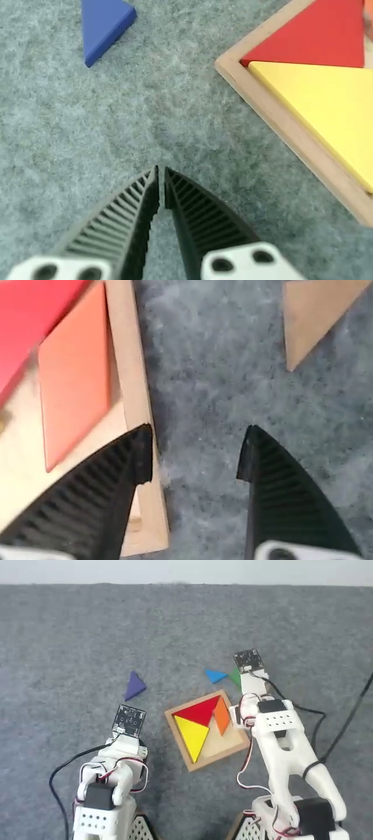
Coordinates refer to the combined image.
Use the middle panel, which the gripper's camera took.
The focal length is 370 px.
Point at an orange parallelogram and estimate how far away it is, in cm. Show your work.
Position in the image: (77, 374)
Edge pixels: (38, 378), (110, 376)
Size in the image = √((110 − 38)² + (378 − 376)²) = 72 px
Actual size ≈ 2.8 cm
Distance = focal length × actual size / size in the image = 370 × 2.8 / 72 = 14.4 cm
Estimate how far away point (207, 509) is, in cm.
15.9
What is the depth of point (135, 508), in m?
0.155
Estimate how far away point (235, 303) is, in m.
0.150
